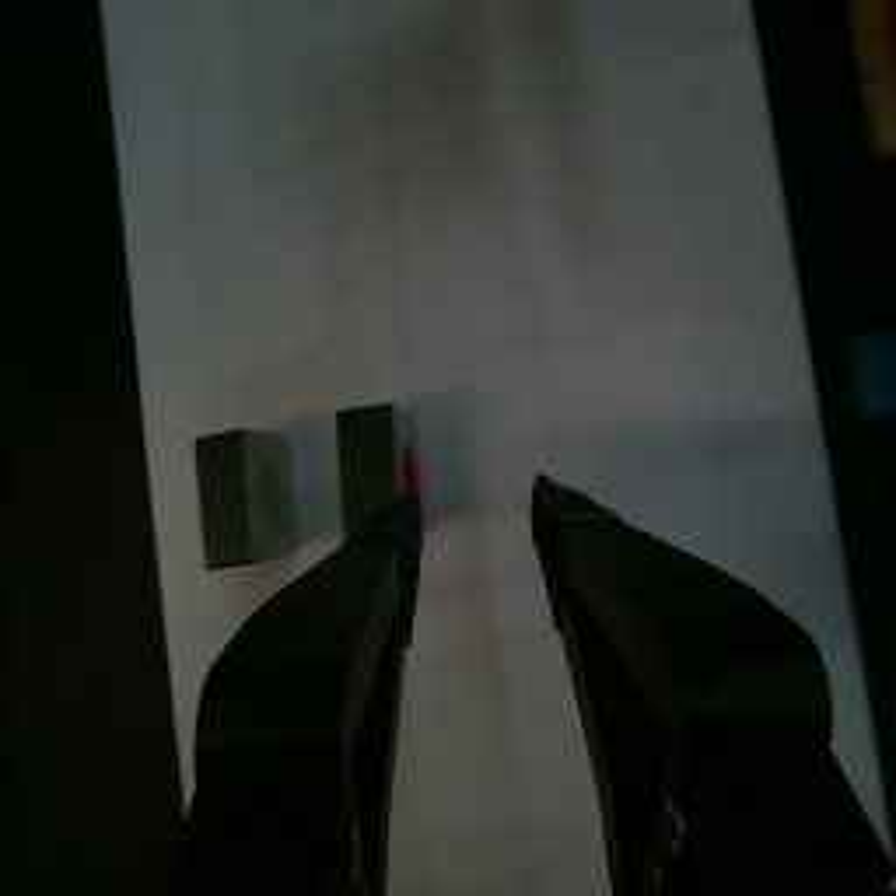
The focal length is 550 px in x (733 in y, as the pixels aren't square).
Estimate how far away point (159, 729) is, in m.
0.246
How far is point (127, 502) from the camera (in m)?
0.254
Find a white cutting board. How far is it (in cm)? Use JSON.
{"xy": [530, 211], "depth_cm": 22.5}
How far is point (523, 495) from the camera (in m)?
0.220
